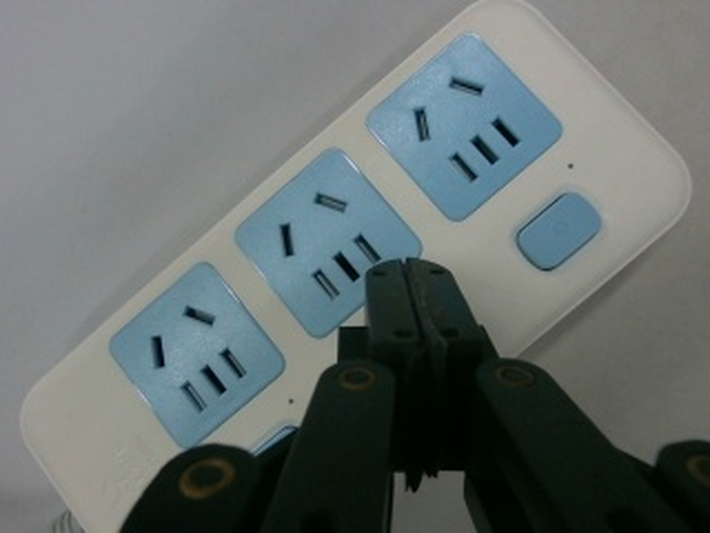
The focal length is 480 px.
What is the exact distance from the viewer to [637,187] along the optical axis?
0.349ft

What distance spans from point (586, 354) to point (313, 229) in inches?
3.31

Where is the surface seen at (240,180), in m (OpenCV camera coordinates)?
(-0.036, -0.027, 0.152)

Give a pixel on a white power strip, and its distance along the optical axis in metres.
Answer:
[362,234], 0.114 metres

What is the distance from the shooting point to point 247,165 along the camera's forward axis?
152 millimetres

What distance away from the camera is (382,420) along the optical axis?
0.062 m

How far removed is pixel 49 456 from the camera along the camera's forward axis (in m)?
0.122

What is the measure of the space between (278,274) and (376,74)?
74mm

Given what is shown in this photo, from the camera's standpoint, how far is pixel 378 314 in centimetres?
8.2

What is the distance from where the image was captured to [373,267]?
0.366 ft

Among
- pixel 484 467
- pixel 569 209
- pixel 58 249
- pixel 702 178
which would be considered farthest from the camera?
pixel 58 249

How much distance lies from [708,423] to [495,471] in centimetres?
10.1

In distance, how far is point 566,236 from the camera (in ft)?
0.350

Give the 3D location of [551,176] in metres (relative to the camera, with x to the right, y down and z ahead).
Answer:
(0.045, -0.021, 0.109)

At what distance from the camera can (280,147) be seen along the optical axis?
15.1 cm

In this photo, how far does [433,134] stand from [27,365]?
146 millimetres

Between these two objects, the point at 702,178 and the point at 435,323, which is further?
the point at 702,178

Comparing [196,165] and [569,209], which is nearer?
[569,209]

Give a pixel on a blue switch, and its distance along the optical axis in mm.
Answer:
(558,229), 107 mm
